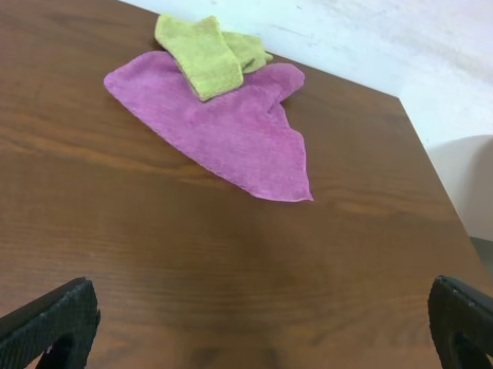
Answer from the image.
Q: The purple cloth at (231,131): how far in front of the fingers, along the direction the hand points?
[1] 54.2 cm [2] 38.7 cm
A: [2]
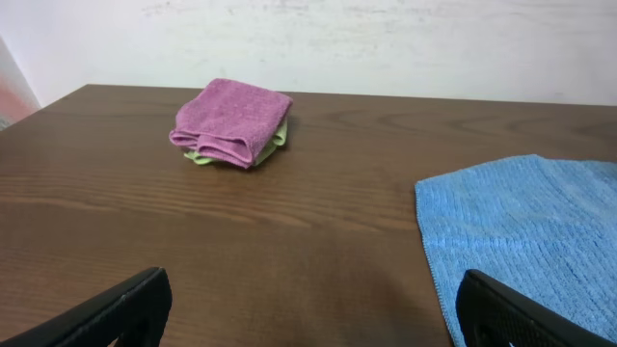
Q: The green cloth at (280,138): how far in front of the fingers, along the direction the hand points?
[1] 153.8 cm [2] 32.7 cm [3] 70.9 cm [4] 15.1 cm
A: [2]
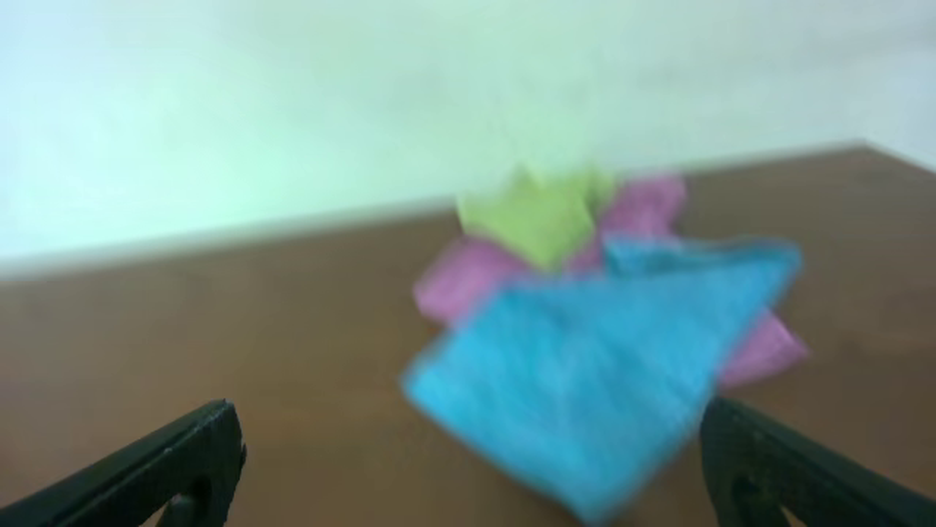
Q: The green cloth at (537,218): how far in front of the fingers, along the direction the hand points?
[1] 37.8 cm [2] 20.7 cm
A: [1]
